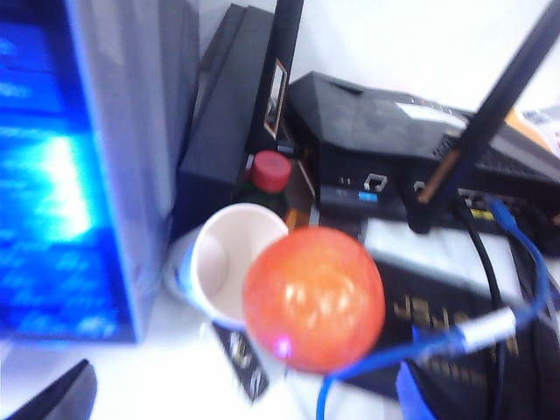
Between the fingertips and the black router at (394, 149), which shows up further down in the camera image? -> the fingertips
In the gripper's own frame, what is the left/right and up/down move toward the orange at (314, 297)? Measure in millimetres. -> 21 to the right; 51 down
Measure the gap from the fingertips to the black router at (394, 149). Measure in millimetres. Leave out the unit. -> 246
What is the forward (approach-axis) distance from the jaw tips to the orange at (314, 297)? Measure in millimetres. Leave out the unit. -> 75
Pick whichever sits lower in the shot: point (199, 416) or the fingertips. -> point (199, 416)
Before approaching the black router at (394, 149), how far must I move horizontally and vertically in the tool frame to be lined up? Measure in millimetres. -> 88 to the right; 40 down
